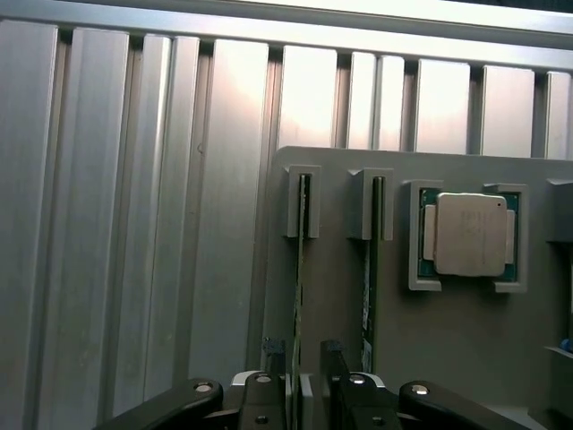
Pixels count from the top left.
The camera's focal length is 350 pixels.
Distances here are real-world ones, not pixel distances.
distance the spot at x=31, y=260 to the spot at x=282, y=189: 6 in.
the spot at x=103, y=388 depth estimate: 8 in.
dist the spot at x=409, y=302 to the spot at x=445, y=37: 6 in.
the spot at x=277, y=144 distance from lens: 8 in.
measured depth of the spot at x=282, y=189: 8 in.
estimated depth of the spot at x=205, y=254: 8 in.
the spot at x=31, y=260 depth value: 8 in.
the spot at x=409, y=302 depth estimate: 8 in.
